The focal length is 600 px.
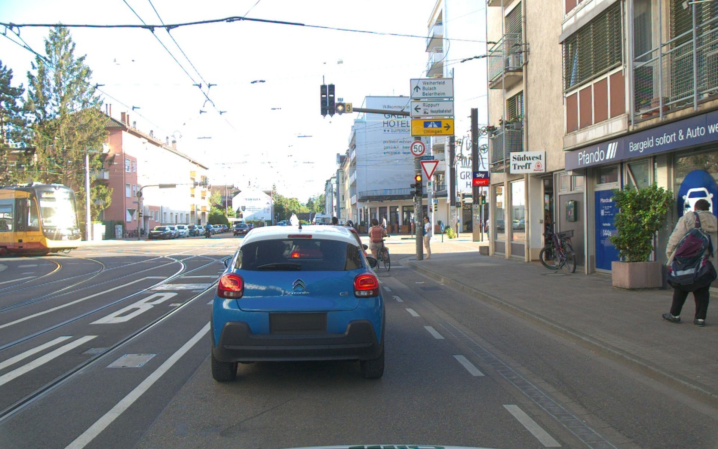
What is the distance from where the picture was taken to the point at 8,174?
57684mm

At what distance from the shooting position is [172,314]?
33.7 ft

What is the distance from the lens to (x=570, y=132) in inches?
572

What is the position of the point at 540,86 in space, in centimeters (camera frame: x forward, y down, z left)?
(1801, -383, -524)

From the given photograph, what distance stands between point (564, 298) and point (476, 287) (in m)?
2.66

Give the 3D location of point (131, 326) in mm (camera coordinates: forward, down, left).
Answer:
(8972, 1499, 3464)

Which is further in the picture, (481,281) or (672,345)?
(481,281)

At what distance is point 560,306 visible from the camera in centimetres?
986

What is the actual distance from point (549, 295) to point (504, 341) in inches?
144

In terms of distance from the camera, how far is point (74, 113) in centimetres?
6003

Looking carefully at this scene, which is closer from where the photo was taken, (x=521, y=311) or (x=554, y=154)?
(x=521, y=311)

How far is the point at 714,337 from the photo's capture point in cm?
702

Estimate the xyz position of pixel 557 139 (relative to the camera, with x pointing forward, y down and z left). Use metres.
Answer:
(16.80, -2.16, -5.35)

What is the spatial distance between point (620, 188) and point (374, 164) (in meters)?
62.5

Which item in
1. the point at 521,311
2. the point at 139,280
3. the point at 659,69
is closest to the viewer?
the point at 521,311

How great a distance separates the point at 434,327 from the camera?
902 cm

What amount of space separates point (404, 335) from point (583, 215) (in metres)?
8.86

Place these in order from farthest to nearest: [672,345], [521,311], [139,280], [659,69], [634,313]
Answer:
[139,280] > [659,69] > [521,311] > [634,313] > [672,345]

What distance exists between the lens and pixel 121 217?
68585mm

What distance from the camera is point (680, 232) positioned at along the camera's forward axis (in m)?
7.85

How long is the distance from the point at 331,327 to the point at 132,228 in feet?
233

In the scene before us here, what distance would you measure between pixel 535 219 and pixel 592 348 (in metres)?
12.0

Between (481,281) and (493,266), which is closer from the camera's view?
(481,281)
